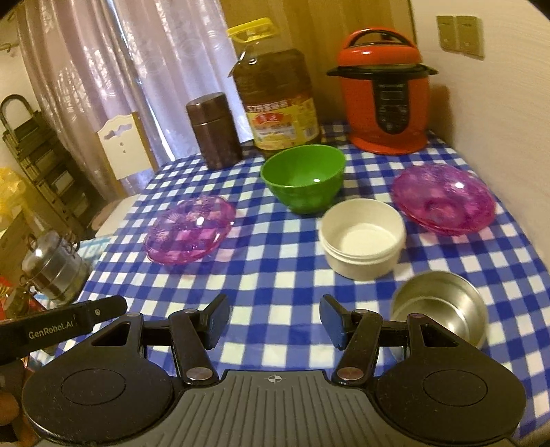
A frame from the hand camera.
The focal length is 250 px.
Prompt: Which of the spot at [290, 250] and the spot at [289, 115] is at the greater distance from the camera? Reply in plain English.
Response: Of the spot at [290, 250] and the spot at [289, 115], the one sitting further away is the spot at [289, 115].

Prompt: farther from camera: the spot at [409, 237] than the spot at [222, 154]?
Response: No.

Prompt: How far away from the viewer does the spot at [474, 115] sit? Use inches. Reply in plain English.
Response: The spot at [474, 115] has a depth from the camera of 14.3 inches.

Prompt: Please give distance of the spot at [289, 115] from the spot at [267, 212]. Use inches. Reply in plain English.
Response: The spot at [289, 115] and the spot at [267, 212] are 8.6 inches apart.

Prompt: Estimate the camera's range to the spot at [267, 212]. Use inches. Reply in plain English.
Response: The range from the camera to the spot at [267, 212] is 18.6 inches.

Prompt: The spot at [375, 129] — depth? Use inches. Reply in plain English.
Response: The distance from the camera to the spot at [375, 129] is 19.1 inches.

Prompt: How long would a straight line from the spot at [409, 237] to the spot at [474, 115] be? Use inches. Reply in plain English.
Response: The 3D distance between the spot at [409, 237] and the spot at [474, 115] comes to 13.0 inches.

